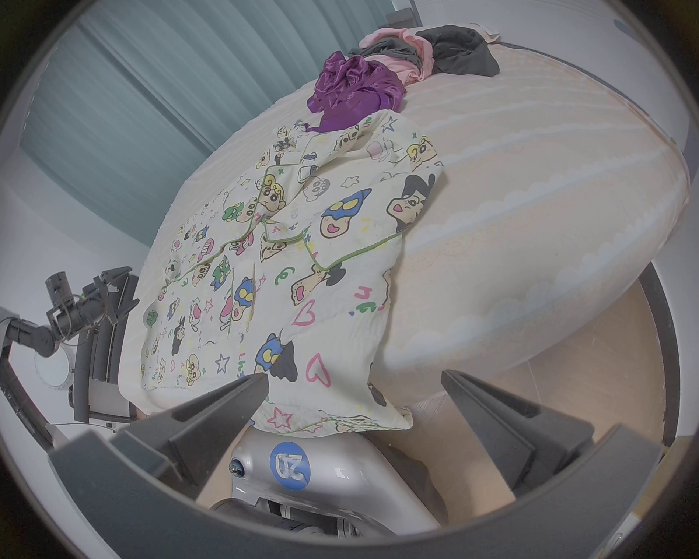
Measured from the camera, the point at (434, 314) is 11.9 cm away.
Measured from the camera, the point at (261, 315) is 17.3 cm away.
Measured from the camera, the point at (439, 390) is 12.1 cm away.
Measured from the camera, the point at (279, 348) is 14.4 cm away.
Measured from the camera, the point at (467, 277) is 11.8 cm away.
